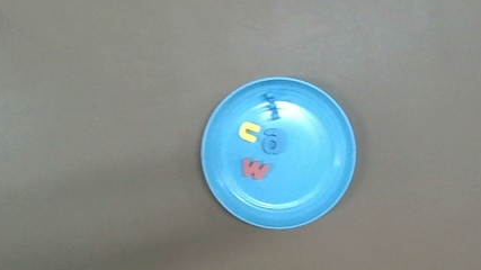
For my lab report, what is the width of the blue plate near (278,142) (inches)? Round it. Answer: Measured across, the blue plate near (278,142) comes to 8 inches.
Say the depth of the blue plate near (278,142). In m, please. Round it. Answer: The blue plate near (278,142) sits 0.58 meters from the camera.
